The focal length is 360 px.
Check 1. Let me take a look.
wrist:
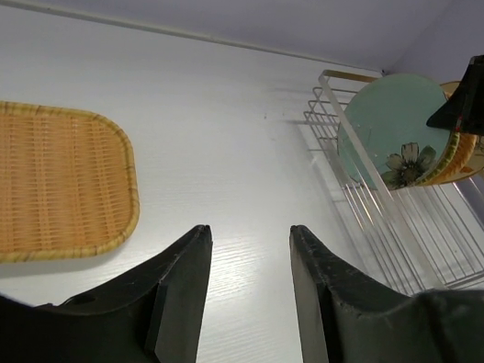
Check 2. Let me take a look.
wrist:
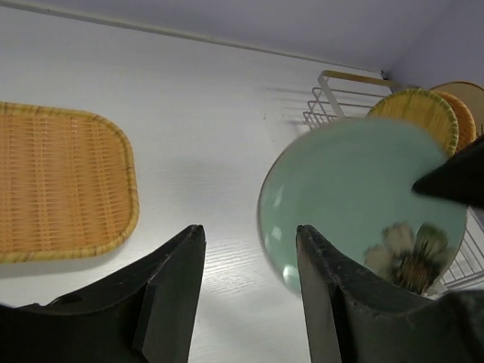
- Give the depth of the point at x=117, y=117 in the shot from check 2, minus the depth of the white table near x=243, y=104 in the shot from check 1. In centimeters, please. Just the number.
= -13.1
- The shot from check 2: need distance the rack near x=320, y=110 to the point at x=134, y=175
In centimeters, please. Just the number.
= 44.1
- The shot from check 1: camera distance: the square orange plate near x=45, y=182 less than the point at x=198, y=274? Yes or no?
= No.
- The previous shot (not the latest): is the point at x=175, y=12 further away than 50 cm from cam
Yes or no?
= Yes.
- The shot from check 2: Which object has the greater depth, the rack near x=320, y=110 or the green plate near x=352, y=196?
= rack
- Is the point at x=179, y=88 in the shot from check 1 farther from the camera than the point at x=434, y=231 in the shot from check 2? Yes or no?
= Yes.
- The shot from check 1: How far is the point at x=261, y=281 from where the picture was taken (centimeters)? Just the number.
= 44.7
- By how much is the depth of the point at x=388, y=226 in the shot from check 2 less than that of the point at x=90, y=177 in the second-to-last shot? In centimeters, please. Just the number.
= 7.4
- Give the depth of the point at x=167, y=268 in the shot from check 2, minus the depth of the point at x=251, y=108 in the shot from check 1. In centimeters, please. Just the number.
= -55.0
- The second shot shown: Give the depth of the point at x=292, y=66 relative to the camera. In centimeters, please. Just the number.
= 79.8
